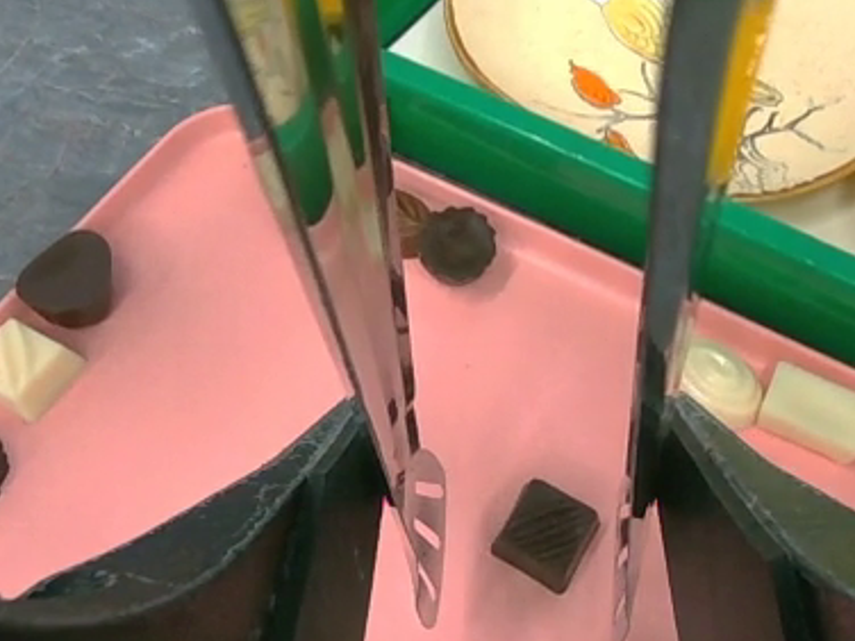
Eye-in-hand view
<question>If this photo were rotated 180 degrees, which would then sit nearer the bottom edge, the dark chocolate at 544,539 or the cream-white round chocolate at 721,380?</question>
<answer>the cream-white round chocolate</answer>
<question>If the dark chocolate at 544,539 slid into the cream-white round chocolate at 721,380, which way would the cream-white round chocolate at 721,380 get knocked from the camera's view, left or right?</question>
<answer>right</answer>
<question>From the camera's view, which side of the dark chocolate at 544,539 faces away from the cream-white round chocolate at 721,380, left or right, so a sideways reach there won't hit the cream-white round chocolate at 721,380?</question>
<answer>left</answer>
